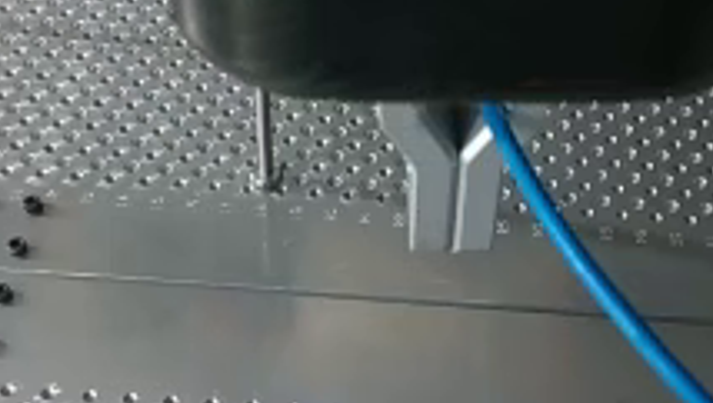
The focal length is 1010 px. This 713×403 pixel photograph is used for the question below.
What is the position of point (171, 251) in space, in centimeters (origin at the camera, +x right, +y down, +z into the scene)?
(-10.2, 2.7, 56.2)

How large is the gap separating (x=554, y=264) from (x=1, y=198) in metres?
0.315

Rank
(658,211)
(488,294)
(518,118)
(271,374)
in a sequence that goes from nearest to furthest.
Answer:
(271,374) < (488,294) < (658,211) < (518,118)

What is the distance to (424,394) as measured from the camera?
0.513m

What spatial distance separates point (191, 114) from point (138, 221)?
0.087 meters

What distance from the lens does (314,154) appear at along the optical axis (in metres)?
0.611

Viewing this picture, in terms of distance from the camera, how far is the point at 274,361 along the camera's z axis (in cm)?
52.1

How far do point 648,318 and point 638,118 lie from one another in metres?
0.151

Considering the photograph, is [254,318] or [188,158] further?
[188,158]

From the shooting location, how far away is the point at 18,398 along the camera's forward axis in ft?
1.651

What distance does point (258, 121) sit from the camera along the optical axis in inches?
22.57

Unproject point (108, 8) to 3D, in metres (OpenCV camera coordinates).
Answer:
(-0.169, -0.131, 0.687)

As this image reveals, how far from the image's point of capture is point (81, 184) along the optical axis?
59.0 cm

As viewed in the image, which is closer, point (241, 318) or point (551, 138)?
point (241, 318)

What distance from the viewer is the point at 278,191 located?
1.945 ft

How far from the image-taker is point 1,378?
1.673 feet

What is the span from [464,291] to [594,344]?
0.074 meters

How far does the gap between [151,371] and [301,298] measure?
87 millimetres

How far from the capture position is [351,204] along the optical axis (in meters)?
0.589

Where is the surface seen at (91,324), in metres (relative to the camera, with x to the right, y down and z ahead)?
(-0.137, 0.064, 0.531)

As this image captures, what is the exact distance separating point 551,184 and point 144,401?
0.267 m

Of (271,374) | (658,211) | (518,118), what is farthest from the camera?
(518,118)

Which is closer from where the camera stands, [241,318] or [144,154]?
[241,318]
